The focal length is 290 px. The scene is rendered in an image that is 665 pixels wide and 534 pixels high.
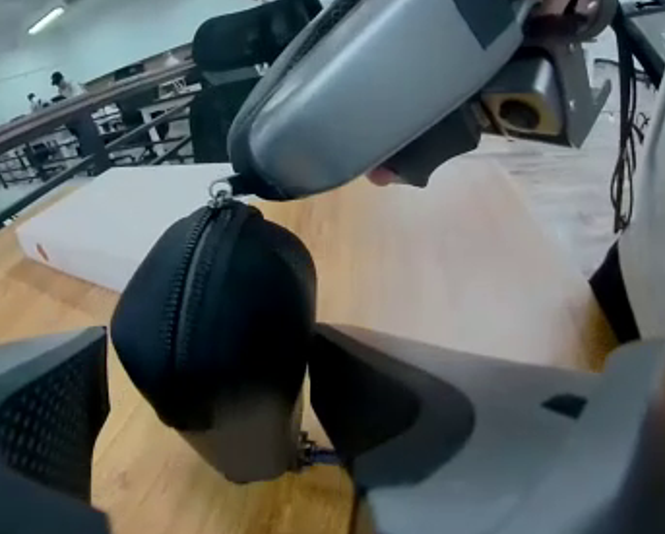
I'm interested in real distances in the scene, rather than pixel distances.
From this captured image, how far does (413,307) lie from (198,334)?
0.760ft

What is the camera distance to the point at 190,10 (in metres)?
2.77

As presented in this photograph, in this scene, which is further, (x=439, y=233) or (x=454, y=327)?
(x=439, y=233)

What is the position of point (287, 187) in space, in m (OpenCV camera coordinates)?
(-0.009, -0.017, 0.063)

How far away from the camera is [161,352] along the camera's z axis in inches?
3.07

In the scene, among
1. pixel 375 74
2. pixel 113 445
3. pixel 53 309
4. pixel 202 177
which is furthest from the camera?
pixel 202 177

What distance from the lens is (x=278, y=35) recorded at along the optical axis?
51.6 centimetres

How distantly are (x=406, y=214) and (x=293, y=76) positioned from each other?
353 millimetres

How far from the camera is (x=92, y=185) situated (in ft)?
1.25

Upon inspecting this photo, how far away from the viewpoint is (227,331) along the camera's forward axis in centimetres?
8.6

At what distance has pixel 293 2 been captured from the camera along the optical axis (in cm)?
47.7

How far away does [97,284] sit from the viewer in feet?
0.94

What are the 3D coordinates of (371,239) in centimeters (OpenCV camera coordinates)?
(4.5, -3.1, 35.9)

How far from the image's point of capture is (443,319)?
272 mm

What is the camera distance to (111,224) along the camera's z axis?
0.29 m

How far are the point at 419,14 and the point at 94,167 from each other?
1.14 metres

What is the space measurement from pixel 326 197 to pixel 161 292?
37.7cm

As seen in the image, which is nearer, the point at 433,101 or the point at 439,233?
the point at 433,101

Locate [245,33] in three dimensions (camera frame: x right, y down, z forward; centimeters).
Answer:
(-15.9, -52.1, 51.0)

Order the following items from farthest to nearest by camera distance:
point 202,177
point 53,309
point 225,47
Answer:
point 225,47 → point 202,177 → point 53,309

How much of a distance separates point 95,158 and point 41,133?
247 mm

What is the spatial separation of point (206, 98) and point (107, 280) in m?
0.60

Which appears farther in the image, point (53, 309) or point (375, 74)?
point (53, 309)
